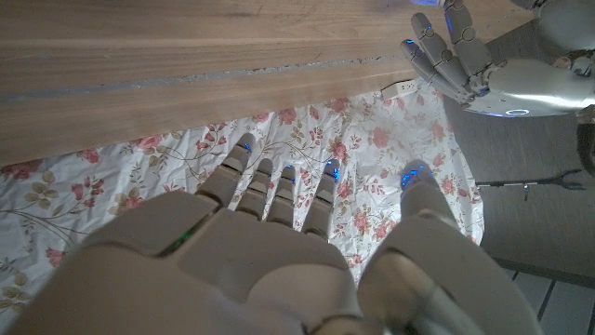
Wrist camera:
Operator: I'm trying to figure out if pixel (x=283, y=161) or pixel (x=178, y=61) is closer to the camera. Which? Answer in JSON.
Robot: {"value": "pixel (x=178, y=61)"}
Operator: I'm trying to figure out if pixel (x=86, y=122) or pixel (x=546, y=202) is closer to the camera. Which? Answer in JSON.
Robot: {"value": "pixel (x=86, y=122)"}
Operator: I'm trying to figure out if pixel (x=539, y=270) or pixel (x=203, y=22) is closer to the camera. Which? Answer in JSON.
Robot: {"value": "pixel (x=203, y=22)"}
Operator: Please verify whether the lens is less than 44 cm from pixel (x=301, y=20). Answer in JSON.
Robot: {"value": true}
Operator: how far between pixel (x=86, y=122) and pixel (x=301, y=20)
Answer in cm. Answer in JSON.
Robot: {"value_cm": 35.2}
